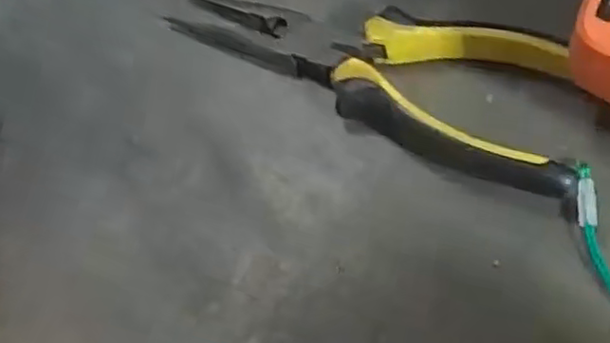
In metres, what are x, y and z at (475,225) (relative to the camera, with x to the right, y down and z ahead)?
(0.067, 0.021, 0.256)

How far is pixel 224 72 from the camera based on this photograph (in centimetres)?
29.5

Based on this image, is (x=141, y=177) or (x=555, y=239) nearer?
(x=555, y=239)

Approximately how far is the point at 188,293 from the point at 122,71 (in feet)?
0.337

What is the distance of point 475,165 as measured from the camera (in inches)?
10.26

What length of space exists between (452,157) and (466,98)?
27 millimetres

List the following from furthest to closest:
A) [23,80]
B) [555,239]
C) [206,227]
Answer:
[23,80] → [206,227] → [555,239]

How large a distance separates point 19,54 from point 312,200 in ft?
0.471

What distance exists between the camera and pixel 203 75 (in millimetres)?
299

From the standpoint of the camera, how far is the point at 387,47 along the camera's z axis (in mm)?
273

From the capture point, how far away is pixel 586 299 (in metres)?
0.235

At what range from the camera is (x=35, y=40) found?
1.023 feet

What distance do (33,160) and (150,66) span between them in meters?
0.061

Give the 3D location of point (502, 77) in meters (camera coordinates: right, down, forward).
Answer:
(0.083, -0.040, 0.269)

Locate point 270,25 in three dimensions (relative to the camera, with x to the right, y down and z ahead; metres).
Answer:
(-0.014, -0.064, 0.294)

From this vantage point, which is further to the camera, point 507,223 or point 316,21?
point 316,21

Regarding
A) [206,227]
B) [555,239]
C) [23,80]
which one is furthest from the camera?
[23,80]

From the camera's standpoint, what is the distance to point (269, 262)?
26.3 centimetres

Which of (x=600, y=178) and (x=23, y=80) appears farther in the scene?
(x=23, y=80)

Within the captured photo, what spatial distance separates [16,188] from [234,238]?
0.097 meters

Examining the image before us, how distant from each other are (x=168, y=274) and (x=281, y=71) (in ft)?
0.306

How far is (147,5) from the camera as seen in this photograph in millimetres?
318

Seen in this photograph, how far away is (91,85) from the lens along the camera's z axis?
30.1 cm
